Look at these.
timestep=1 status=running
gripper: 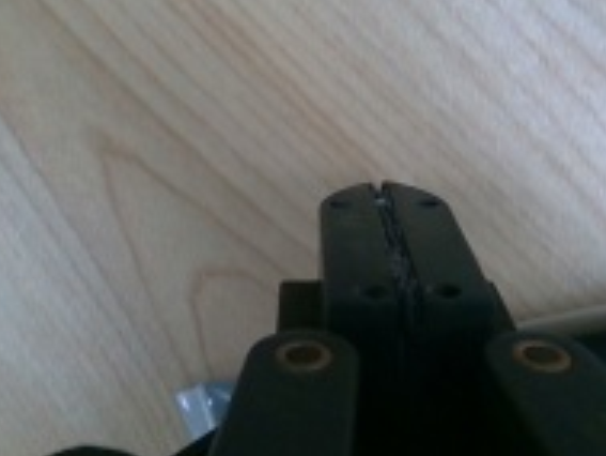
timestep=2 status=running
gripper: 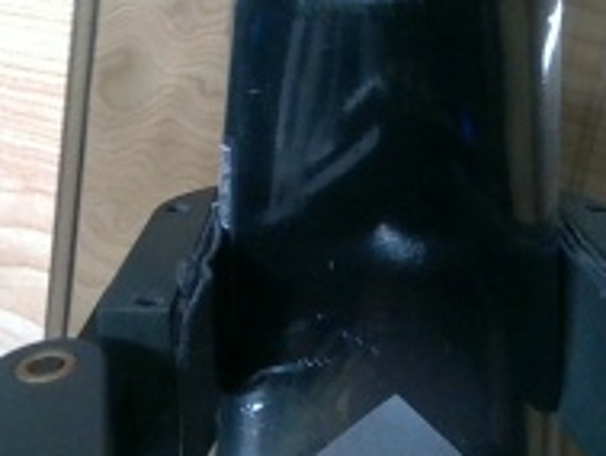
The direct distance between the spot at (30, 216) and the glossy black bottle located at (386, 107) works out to 7 inches.
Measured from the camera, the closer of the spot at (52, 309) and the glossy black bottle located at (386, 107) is the glossy black bottle located at (386, 107).
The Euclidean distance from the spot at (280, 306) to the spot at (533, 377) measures 1 inch.
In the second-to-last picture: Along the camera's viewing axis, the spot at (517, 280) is 4 inches out.
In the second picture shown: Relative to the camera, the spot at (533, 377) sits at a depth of 3 inches.
